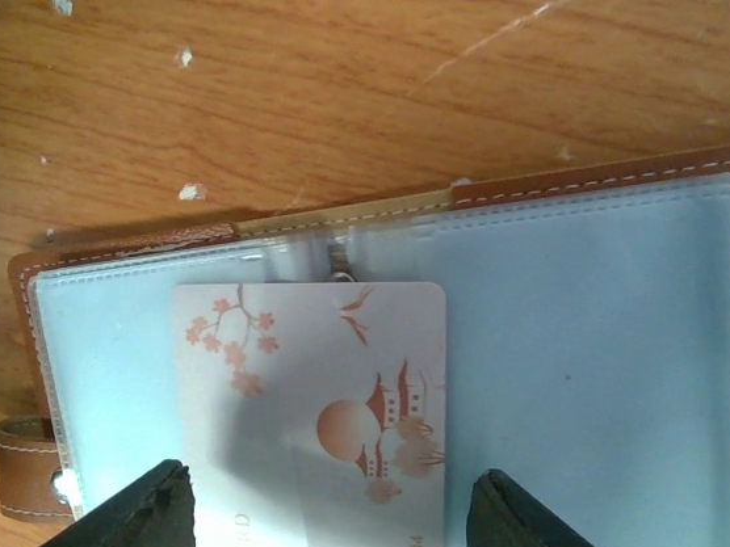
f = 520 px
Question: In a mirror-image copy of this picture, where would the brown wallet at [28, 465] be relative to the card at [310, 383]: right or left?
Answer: right

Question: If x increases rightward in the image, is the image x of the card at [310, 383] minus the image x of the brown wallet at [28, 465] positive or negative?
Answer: positive

